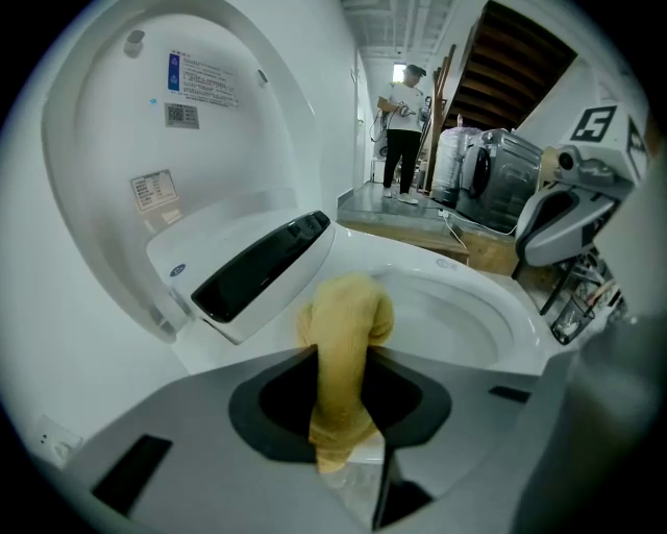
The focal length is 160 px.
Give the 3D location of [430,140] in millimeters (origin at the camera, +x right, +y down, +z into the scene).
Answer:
(1658, -2188, 1988)

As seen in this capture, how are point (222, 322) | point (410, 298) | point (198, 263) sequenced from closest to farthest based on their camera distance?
point (222, 322)
point (198, 263)
point (410, 298)

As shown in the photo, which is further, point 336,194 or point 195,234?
point 336,194

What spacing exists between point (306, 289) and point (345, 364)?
135 millimetres

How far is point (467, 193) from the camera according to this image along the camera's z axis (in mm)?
1268

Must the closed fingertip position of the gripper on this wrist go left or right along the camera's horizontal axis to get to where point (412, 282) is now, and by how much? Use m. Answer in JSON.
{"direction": "right", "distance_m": 0.160}

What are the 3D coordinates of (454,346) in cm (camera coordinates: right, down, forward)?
(27.3, 17.7, 28.1)

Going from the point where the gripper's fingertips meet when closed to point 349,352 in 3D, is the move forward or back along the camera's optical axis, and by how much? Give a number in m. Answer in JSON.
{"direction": "back", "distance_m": 0.031}

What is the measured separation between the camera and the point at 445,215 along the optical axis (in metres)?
1.171

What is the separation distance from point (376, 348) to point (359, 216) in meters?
1.302

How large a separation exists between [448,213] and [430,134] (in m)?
2.054

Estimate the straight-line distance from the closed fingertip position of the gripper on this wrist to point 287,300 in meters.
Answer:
0.091

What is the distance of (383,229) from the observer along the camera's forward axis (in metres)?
1.140

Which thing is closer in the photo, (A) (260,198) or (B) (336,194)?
(A) (260,198)

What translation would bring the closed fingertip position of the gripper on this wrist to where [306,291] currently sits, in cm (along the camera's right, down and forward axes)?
(-4.3, -2.3, 9.1)

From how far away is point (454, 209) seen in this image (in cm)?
157.6

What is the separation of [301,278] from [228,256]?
0.301ft

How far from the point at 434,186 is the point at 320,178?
243.5cm

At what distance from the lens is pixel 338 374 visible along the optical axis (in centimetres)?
7.5

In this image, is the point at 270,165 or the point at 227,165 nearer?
the point at 227,165

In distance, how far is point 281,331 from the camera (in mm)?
148

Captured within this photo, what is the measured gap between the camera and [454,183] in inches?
60.30

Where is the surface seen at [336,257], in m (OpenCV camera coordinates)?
(0.004, -0.020, 0.282)

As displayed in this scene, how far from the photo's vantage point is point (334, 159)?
1.047m

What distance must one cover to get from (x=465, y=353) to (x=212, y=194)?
544mm

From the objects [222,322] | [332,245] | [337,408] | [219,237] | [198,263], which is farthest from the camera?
[332,245]

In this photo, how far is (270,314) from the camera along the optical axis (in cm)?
15.3
